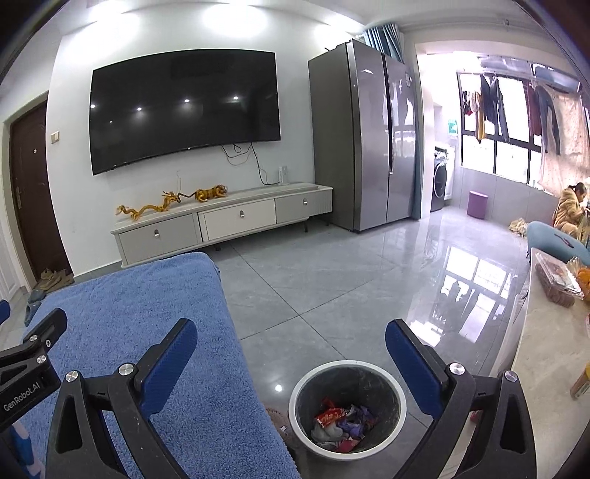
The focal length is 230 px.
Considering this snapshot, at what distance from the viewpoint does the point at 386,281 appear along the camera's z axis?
1.263 meters

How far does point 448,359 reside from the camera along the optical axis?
693 mm

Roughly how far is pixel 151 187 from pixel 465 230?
3.154 metres

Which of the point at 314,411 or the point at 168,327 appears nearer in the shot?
the point at 168,327

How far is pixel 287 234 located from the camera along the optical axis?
2.005 meters

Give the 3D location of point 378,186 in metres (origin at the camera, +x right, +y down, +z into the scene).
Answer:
(0.763, -0.623, 1.820)

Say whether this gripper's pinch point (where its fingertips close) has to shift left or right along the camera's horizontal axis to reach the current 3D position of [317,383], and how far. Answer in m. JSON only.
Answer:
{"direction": "right", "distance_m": 0.060}

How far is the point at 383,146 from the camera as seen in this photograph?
5.559 ft

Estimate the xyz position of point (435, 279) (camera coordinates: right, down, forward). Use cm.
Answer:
(91.5, 14.2, 122.6)

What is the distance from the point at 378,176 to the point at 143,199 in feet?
6.359

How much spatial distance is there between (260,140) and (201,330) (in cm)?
176.9

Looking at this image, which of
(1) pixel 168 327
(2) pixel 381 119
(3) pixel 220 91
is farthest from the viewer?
(2) pixel 381 119

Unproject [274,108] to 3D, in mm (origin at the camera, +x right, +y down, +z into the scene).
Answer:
(-144, -1273, 1641)

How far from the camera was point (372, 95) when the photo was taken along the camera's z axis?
1445mm

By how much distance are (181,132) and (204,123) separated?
0.190 meters

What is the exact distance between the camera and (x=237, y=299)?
1.181 m

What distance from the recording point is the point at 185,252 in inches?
60.01

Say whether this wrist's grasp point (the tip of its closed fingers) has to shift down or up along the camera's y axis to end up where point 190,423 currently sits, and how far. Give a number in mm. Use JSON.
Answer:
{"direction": "down", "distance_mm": 147}

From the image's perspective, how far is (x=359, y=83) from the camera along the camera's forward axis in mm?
1344

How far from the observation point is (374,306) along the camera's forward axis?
3.493ft

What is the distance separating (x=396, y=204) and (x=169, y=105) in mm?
2215

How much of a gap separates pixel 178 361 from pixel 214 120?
1.834 metres

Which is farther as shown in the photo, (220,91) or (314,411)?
(220,91)

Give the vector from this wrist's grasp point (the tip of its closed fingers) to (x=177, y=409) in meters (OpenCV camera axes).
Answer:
(-0.133, 0.141, 0.066)

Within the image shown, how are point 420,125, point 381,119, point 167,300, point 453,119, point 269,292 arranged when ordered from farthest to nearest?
point 453,119 → point 420,125 → point 381,119 → point 269,292 → point 167,300

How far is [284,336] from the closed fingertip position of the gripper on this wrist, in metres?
0.848

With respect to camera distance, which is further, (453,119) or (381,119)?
(453,119)
